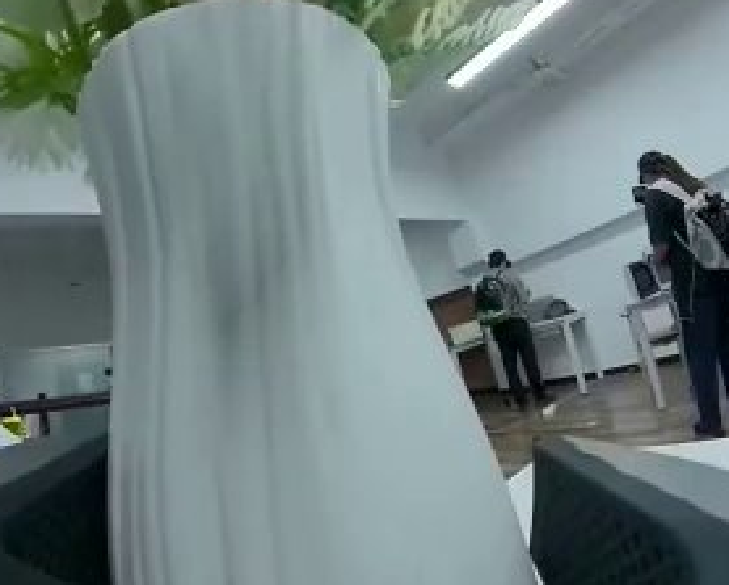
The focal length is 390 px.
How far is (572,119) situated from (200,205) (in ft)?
16.24

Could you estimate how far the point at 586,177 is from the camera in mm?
4001

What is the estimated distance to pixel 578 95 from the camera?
12.676 feet

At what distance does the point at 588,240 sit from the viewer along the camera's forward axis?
4099mm

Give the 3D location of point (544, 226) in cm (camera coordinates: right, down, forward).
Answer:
(212.5, -74.1, 445.9)

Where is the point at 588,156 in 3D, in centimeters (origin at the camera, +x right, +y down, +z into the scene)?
(249.1, -144.5, 393.6)

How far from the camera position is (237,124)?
6.3 cm

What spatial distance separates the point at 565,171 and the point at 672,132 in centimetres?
122.5

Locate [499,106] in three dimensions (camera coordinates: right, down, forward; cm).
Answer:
(169.3, -224.5, 445.0)

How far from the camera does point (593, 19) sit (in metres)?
3.26

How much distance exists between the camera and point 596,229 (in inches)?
158.63

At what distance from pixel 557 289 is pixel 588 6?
3.07 metres

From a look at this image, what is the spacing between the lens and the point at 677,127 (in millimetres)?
3201

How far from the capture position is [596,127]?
149.75 inches

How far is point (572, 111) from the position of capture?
3.94 metres
